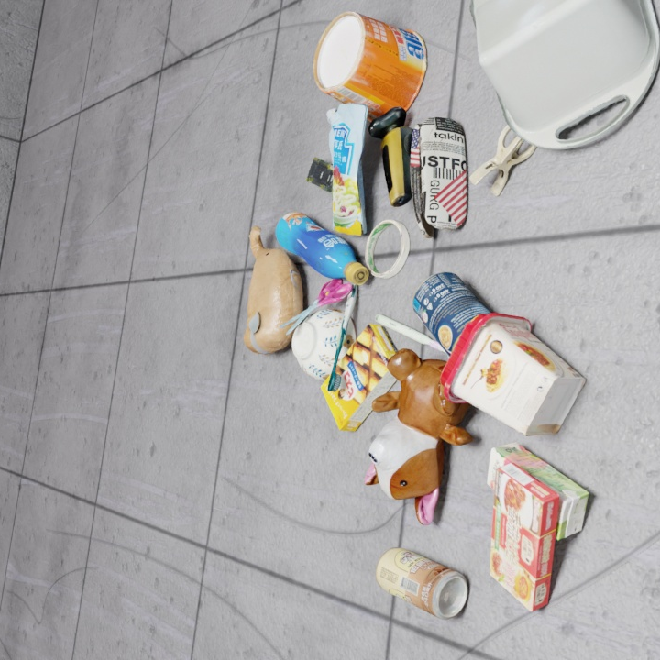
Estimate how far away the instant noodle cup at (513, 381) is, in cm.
95.4
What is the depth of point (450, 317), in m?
1.02
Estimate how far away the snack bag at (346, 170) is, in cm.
125.9
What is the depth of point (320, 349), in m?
1.25
